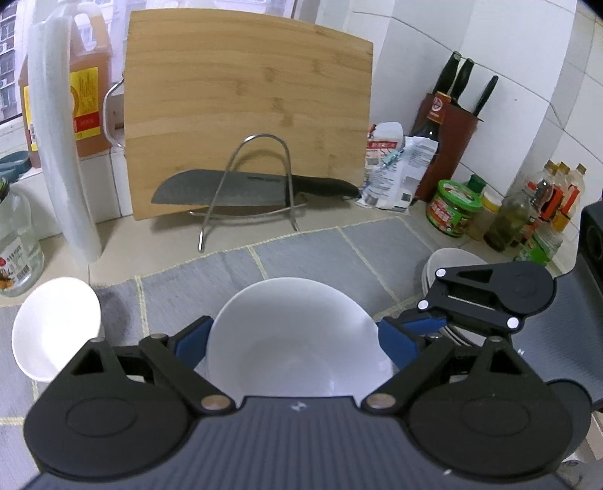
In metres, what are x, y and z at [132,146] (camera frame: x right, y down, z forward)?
(-0.179, -0.114, 0.249)

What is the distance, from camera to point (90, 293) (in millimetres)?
204

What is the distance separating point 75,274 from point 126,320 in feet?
0.358

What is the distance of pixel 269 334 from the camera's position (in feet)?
0.559

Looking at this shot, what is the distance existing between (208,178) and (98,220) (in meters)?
0.201

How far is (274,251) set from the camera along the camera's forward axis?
0.373 meters

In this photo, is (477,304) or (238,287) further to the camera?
(238,287)

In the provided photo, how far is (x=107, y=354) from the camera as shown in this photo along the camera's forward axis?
0.072m

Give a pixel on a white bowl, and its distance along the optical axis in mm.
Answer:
[292,339], 178 mm

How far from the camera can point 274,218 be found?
16.72 inches

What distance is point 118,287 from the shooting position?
0.899ft

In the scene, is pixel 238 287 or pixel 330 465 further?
pixel 238 287

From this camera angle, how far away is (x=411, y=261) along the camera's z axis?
1.365 ft

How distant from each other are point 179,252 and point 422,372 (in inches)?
12.93

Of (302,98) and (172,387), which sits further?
(302,98)

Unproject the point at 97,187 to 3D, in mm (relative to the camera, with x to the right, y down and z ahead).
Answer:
(-278, -89, 307)

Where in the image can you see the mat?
(301, 256)

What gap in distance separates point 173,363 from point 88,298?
7.92 inches

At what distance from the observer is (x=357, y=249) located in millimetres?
409
